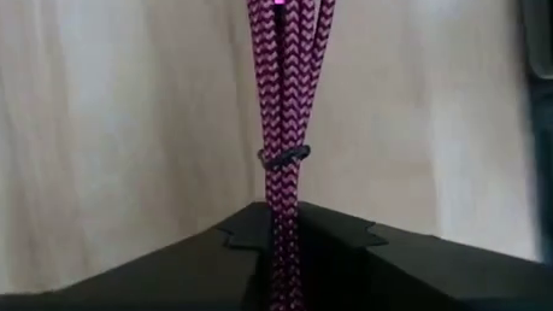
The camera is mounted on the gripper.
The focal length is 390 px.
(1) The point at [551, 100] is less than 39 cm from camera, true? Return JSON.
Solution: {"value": true}
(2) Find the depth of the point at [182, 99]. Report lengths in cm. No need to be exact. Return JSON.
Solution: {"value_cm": 12}
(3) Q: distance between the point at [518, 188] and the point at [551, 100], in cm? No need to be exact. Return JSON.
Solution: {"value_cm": 4}
